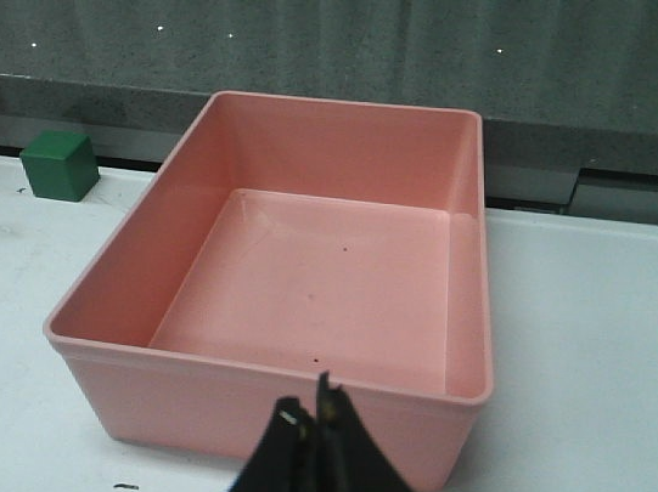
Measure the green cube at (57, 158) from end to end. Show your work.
True size ≈ 7.2 cm
Edges: (49, 131), (71, 201)
Size in pixels = √((71 − 49)² + (201 − 131)²) = 73 px
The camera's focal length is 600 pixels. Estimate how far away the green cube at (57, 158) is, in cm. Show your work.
Depth = focal length × true size ÷ size in pixels = 600 × 7.2 ÷ 73 = 59.2 cm
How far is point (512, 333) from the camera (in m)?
0.460
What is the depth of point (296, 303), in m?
0.480
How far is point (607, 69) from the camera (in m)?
0.599
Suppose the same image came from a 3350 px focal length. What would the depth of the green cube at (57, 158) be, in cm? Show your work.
Depth = focal length × true size ÷ size in pixels = 3350 × 7.2 ÷ 73 = 330.4 cm
